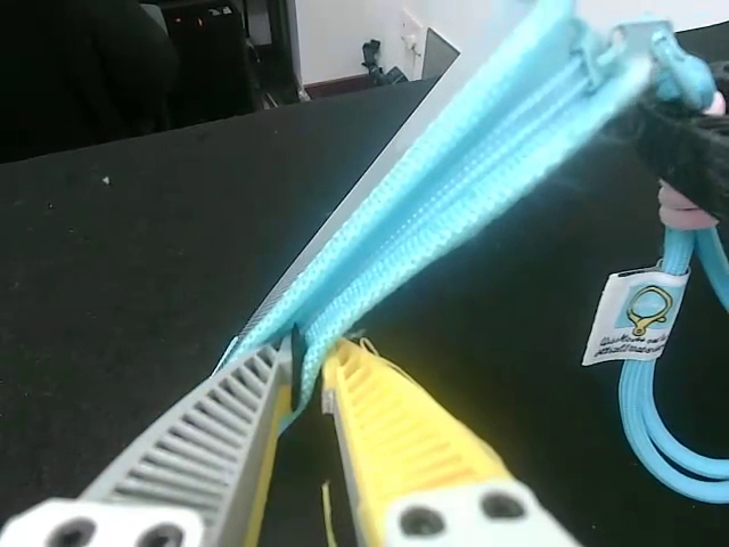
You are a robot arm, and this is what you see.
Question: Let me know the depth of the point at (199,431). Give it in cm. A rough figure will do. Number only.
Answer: 9

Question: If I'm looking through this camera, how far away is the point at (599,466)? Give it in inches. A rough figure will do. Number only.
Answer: 10

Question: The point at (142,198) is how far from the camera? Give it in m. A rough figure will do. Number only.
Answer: 0.40

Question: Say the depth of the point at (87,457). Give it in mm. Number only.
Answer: 256

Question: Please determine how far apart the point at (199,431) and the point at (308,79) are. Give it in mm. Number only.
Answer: 1705

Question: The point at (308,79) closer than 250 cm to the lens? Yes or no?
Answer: Yes.

